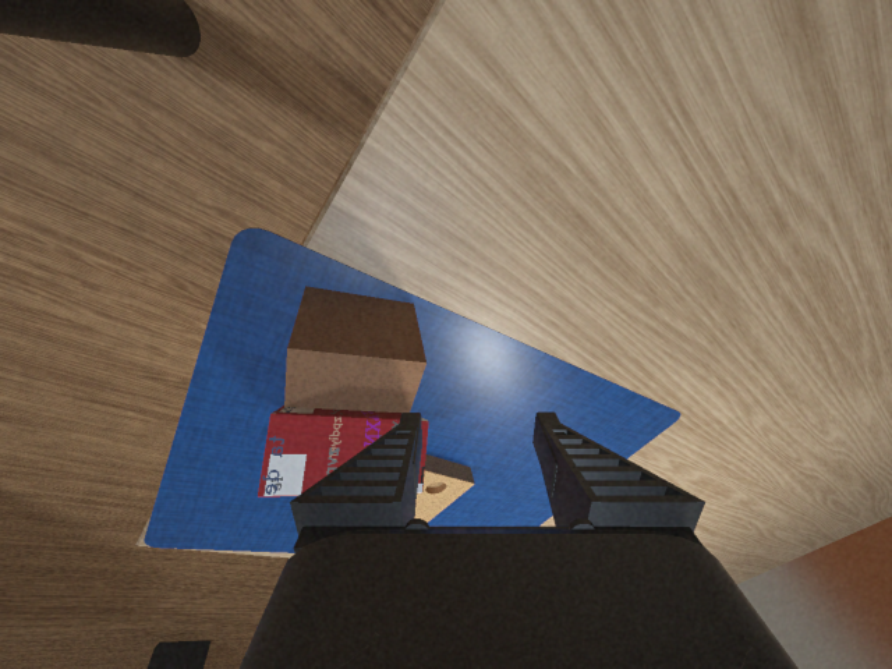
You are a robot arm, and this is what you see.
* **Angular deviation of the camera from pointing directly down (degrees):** 38
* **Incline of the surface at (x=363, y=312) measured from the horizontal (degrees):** 90
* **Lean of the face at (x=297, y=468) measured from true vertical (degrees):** 46
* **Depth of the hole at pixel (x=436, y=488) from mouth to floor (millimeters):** 7
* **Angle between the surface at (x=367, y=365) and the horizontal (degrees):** 0
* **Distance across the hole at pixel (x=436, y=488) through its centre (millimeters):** 21
